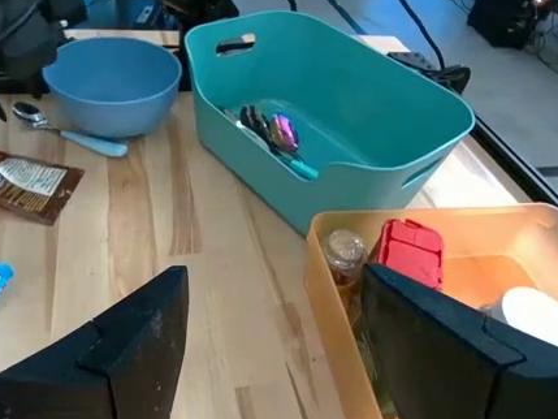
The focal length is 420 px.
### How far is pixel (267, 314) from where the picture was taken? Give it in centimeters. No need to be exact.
Close to 36 cm.

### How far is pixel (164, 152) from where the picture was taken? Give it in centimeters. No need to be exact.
Close to 48 cm.

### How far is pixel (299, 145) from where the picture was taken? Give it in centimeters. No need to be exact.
Close to 53 cm.

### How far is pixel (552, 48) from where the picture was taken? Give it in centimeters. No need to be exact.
Close to 321 cm.

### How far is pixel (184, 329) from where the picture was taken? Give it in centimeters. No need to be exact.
Close to 10 cm.

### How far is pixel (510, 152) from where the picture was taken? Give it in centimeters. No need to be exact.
Close to 58 cm.

